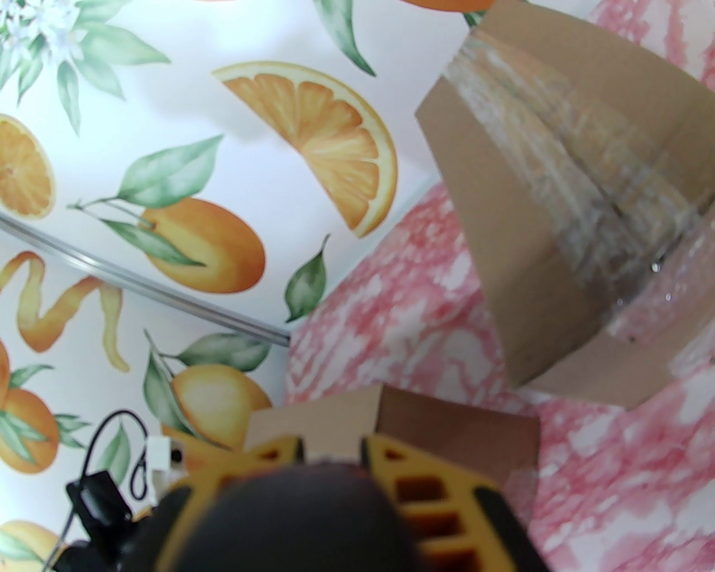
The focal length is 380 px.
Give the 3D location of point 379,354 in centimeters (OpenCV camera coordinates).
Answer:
(6.1, 11.7, 50.0)

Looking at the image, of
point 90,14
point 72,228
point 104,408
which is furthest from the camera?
point 72,228

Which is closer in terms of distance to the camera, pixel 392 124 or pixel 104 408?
pixel 392 124

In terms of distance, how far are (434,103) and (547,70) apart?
0.361 ft

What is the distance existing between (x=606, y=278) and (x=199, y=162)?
575 mm

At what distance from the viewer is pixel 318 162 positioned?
1.787 ft

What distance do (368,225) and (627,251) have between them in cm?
55.5

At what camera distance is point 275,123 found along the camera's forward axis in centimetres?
49.5

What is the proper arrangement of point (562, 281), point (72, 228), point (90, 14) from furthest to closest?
point (72, 228)
point (90, 14)
point (562, 281)

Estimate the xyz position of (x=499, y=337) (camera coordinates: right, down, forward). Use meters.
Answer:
(0.062, 0.026, 0.129)

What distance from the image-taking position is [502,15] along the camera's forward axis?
7.30 inches

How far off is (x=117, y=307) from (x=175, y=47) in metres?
0.593

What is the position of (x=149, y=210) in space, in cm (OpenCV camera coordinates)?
(-34.9, -11.0, 62.8)

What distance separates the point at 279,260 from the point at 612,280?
2.160ft

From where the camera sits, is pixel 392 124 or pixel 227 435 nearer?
pixel 392 124

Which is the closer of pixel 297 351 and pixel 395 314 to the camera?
pixel 395 314

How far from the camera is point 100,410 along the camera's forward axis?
1.970 ft

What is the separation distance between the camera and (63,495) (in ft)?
1.463

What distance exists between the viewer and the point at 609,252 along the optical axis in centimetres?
9.2

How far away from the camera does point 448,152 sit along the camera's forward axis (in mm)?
206

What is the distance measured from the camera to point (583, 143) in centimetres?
11.2

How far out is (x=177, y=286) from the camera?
0.808 metres

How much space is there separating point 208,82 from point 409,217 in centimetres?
36.0
